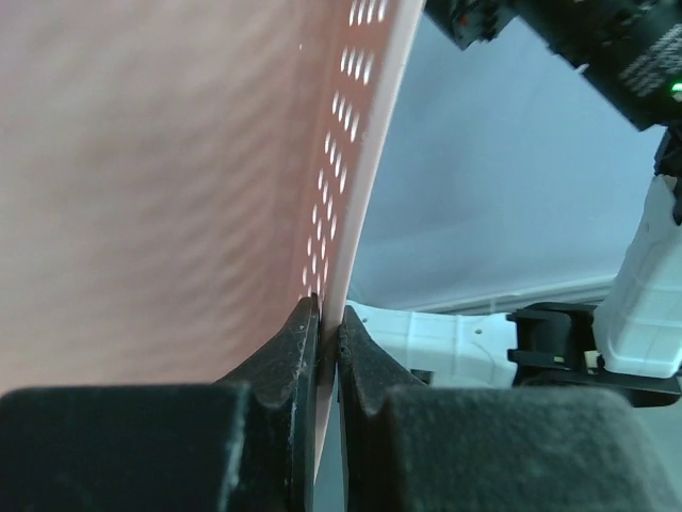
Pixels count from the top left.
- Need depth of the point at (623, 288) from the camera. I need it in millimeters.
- 330 mm
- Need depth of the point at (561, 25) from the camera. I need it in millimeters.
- 219 mm
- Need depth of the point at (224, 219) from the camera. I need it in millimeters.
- 202 mm
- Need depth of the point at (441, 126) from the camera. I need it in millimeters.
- 580 mm
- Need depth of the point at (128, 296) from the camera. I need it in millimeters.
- 210 mm
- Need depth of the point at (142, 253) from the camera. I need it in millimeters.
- 204 mm
